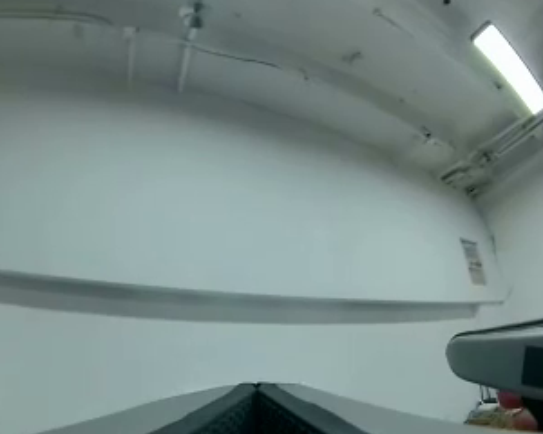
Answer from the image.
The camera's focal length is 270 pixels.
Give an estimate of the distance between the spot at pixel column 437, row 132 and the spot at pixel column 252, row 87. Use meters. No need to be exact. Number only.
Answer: 1.94
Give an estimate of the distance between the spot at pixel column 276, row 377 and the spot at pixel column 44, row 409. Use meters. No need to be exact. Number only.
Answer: 1.29
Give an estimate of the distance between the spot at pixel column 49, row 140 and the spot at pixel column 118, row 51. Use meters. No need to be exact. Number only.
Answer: 0.83
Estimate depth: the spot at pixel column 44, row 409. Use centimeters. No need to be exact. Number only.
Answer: 89
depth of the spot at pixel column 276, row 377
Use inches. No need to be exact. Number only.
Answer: 58
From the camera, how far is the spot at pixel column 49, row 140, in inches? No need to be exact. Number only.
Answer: 55
